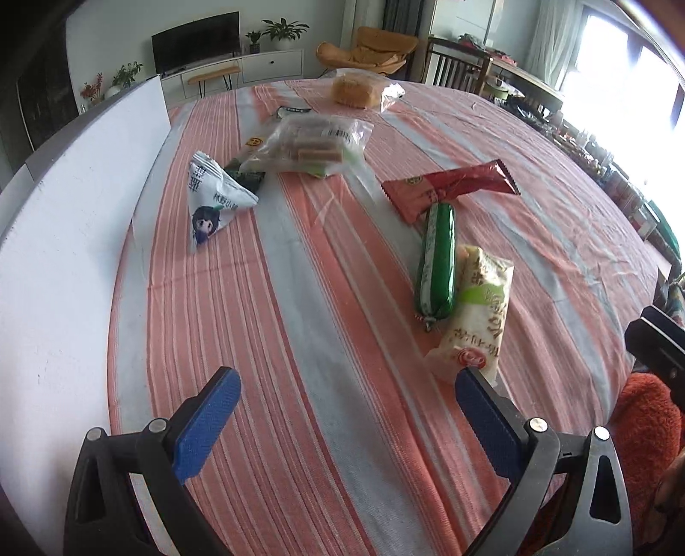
Please tell me whether the red wrapper or pixel <472, 87> is farther from the camera. It may not be in the frame, in which case answer missing.
Answer:
pixel <472, 87>
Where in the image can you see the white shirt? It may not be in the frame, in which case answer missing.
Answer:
missing
Find a cream rice-cracker packet and give the pixel. It may not be in the frame, in which case answer missing.
Answer:
<475, 316>
Distance between pixel <534, 374> and the green sausage stick seen at <436, 261> please
It may not be in the frame, in which case answer missing.
Answer:
9.8 cm
What's the camera depth reading for the white triangular pouch? It may not be in the frame, in which case answer missing.
Answer:
14.9 cm
